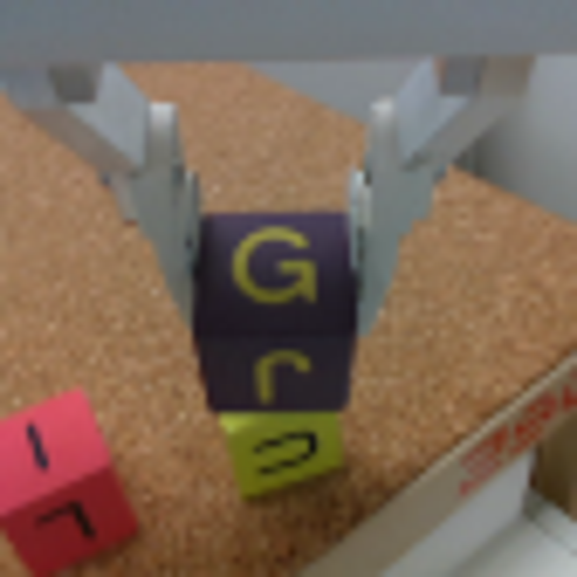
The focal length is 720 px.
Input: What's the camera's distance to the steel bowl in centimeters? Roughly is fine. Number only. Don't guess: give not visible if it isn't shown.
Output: not visible
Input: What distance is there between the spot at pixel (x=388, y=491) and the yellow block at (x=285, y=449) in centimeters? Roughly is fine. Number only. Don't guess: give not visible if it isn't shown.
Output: 4
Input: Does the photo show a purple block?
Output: Yep
